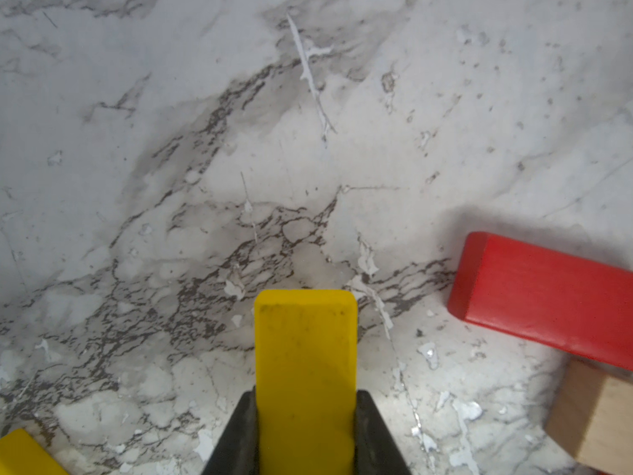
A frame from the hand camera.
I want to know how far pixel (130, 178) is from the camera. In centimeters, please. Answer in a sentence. Relative to the camera, pixel (130, 178) sits at a depth of 11.7 cm.
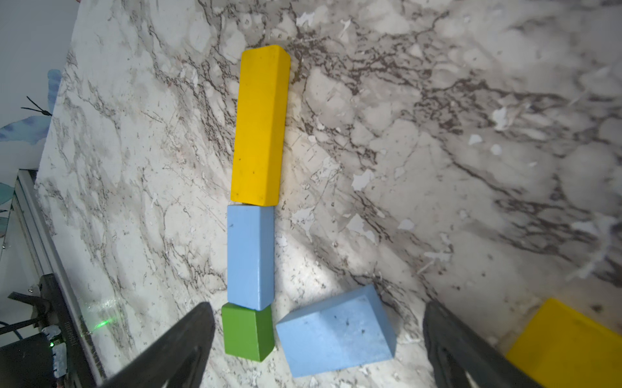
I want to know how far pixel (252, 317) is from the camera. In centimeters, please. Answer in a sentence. Relative to the camera, pixel (252, 317) sits at a depth of 13.6 cm.
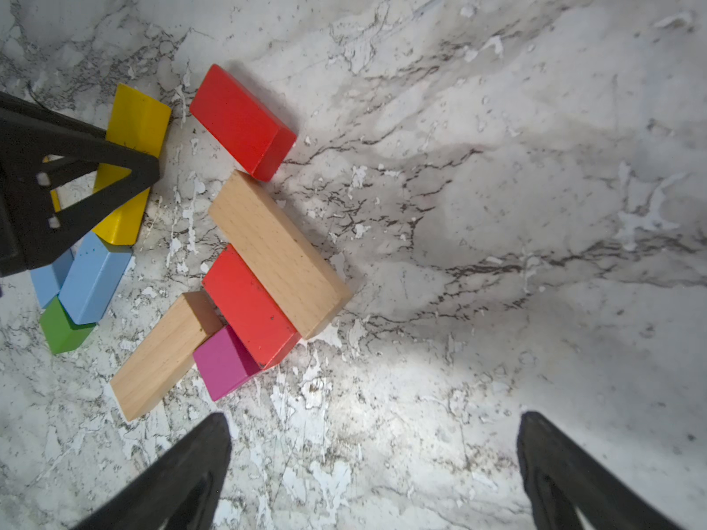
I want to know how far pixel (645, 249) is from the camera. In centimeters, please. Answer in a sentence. Relative to the camera, pixel (645, 249) sits at a depth of 10.8 cm.
